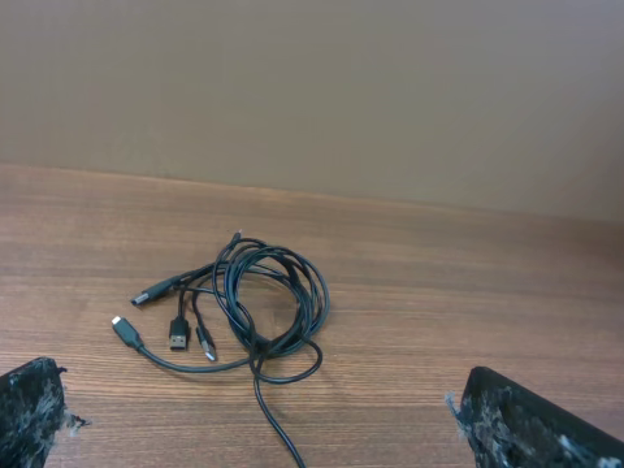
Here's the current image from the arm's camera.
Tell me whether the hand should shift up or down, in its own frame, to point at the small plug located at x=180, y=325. down
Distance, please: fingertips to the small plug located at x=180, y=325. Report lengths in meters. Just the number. 0.261
